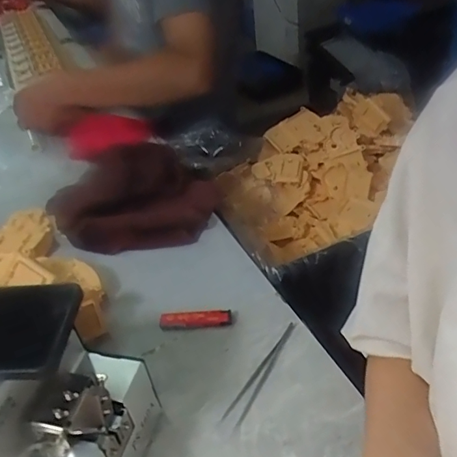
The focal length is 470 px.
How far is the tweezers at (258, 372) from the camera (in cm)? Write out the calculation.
Opposite edges: (294, 323), (233, 430)
Real size across the view ~ 12.2 cm
Apparent size = sqrt((294 - 233)**2 + (430 - 323)**2) = 123 px
Distance from the camera = focal length * real size / apparent size = 470 * 12.2 / 123 = 46.6 cm
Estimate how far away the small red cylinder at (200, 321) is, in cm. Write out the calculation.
Opposite edges: (159, 322), (232, 317)
Real size across the view ~ 8.1 cm
Apparent size = sqrt((232 - 159)**2 + (322 - 317)**2) = 73 px
Distance from the camera = focal length * real size / apparent size = 470 * 8.1 / 73 = 52.2 cm
